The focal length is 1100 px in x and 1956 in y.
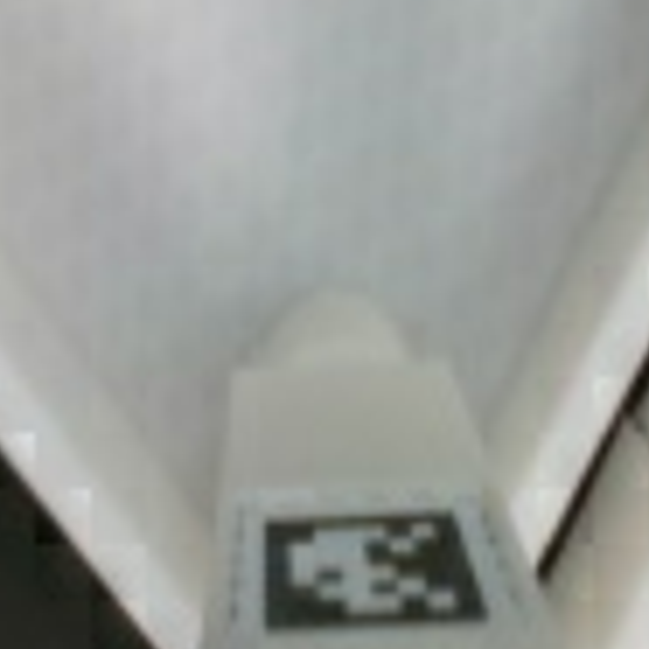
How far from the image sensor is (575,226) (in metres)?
0.189

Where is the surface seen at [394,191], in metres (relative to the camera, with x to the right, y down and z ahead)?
(0.012, -0.013, 0.189)

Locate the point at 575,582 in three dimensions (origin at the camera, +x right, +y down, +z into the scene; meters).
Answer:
(0.043, 0.025, 0.185)

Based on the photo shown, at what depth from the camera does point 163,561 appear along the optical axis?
168 mm

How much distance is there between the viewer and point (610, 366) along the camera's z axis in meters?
0.165

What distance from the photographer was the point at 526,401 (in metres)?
0.181

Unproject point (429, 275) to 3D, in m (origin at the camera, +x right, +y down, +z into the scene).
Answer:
(0.018, -0.005, 0.190)

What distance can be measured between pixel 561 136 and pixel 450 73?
2.0 cm

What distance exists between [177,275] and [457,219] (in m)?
0.048

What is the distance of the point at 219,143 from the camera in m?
0.187

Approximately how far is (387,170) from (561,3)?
33mm

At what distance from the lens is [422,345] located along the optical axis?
19.1cm

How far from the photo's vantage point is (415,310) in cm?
19.1

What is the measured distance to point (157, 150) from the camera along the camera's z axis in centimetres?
18.7

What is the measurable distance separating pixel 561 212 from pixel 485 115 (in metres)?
0.016

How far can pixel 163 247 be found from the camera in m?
0.188

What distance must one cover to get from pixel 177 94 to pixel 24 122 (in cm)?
2.6
